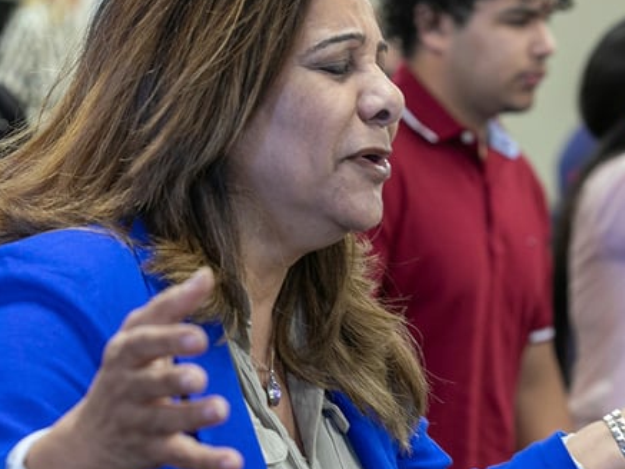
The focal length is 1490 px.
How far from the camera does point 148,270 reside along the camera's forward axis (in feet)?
4.41

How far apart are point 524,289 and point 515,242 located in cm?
8

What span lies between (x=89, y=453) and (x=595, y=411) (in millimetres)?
1792

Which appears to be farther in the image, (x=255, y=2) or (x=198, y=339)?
(x=255, y=2)

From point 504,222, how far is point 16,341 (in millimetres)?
1407

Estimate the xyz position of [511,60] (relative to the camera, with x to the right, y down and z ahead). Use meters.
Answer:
(0.34, -0.29, 2.51)

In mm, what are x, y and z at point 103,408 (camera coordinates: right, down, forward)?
(-141, 118, 1026)

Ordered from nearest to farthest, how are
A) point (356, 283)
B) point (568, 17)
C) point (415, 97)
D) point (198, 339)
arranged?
point (198, 339), point (356, 283), point (415, 97), point (568, 17)

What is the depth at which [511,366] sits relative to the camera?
2.47 meters

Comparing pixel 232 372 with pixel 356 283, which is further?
pixel 356 283

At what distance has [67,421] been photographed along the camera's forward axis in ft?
3.46

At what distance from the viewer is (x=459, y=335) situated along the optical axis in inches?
91.7

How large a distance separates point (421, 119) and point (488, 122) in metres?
0.20

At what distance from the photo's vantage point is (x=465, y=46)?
2.52 meters

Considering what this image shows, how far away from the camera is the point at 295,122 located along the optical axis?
143cm

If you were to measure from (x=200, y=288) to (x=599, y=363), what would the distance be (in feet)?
5.85

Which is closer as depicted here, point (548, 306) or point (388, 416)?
point (388, 416)

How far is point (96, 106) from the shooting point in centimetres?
141

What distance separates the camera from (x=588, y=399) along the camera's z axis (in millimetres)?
2696

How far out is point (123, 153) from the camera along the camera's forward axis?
1402 millimetres

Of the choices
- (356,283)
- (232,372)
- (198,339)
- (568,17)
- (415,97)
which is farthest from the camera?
(568,17)

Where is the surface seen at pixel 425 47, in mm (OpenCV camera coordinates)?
(196, -324, 2580)

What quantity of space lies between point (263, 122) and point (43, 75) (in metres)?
1.96
